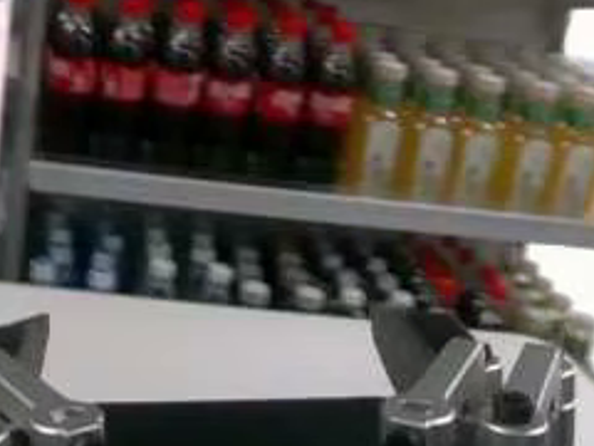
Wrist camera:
Is the surface at (x=543, y=90) less than 200 cm away from where the picture was taken? (Y/N)
Y
Which one is closer to the lens, the surface at (x=308, y=330) or the surface at (x=204, y=199), in this image?
the surface at (x=308, y=330)
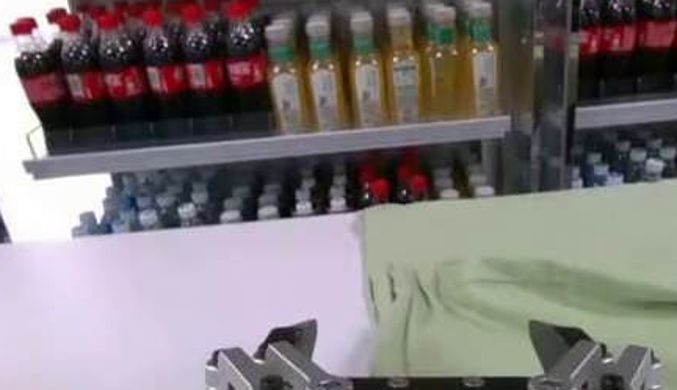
Is the surface at (x=190, y=49) less than 50 cm away from where the picture was taken? (Y/N)
N
Which one is closer to the lens, the surface at (x=547, y=262) or the surface at (x=448, y=166), in this image?
the surface at (x=547, y=262)
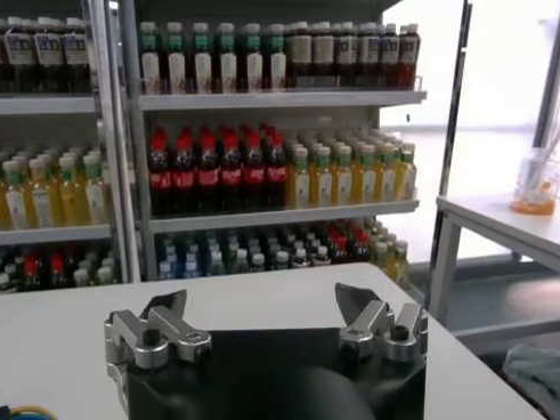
Is the surface at (x=242, y=108) less than 190 cm away from where the picture was taken? (Y/N)
Y
Which one is closer to the lens, the surface at (x=463, y=233) or the surface at (x=324, y=115), in this image?
the surface at (x=324, y=115)
